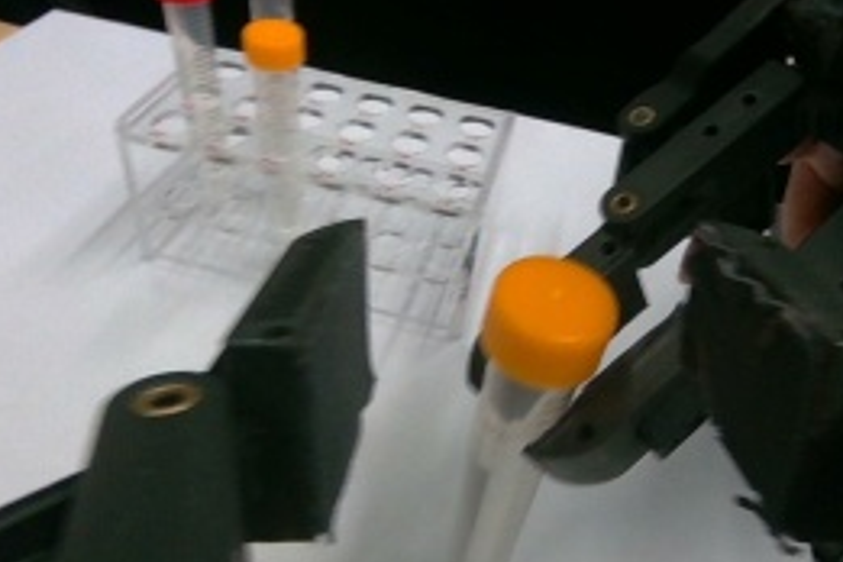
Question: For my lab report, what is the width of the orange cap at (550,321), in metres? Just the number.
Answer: 0.02

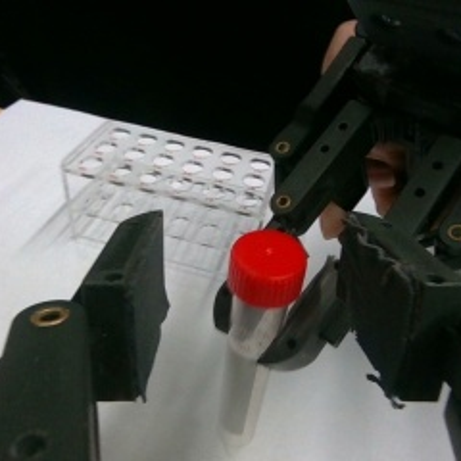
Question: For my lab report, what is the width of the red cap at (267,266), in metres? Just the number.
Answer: 0.02

